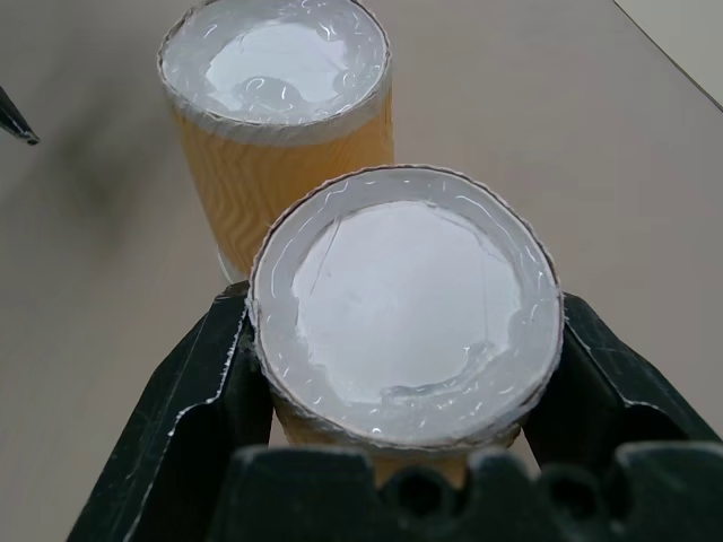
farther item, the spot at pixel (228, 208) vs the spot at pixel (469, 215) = the spot at pixel (228, 208)
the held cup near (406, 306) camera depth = 7cm
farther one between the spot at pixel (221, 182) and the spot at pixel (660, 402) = the spot at pixel (221, 182)
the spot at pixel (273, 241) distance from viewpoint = 8cm
